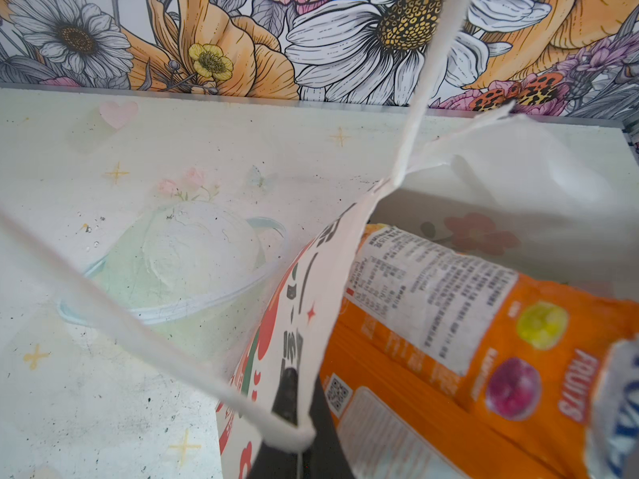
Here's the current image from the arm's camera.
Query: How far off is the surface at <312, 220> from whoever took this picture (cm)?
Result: 38.4 cm
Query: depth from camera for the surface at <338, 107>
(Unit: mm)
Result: 460 mm
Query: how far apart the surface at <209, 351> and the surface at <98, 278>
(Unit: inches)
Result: 6.2 in
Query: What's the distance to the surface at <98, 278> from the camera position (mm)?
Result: 308 mm
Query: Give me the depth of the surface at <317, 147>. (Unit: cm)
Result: 42.0 cm
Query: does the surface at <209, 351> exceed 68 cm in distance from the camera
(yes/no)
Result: no
